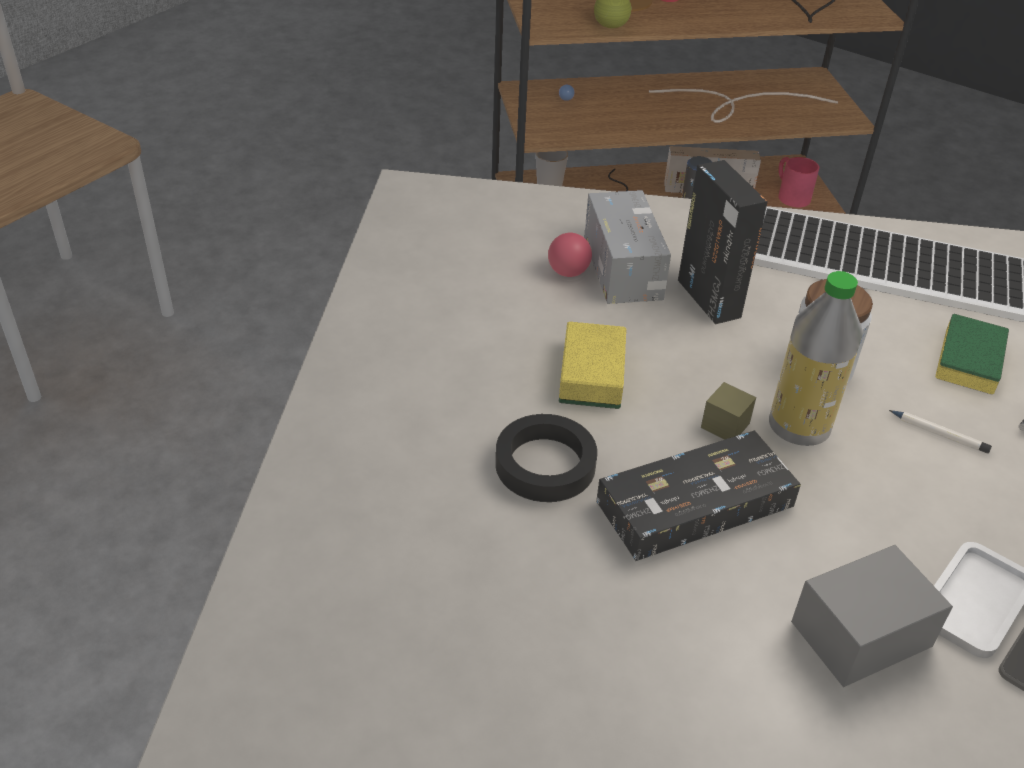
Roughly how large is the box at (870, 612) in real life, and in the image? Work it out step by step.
True span: about 12.3 cm
Edges: (807, 641), (932, 584)
Span in pixels = sqrt((932 - 807)^2 + (641 - 584)^2) = 137 px
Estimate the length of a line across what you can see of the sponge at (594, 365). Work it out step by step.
True span: about 6.9 cm
Edges: (563, 362), (624, 368)
Span in pixels = sqrt((624 - 563)^2 + (368 - 362)^2) = 61 px
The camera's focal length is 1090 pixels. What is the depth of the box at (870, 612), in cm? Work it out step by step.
Distance = focal length * true span / span in pixels = 1090 * 12.3 / 137 = 97.9 cm
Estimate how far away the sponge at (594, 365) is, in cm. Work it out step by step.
Distance = focal length * true span / span in pixels = 1090 * 6.9 / 61 = 123.3 cm
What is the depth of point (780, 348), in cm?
132.2
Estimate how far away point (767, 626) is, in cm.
101.9
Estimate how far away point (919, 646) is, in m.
0.991
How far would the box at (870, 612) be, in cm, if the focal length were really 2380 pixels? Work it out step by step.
Distance = focal length * true span / span in pixels = 2380 * 12.3 / 137 = 213.7 cm
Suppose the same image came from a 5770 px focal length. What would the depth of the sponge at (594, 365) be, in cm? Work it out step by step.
Distance = focal length * true span / span in pixels = 5770 * 6.9 / 61 = 652.7 cm
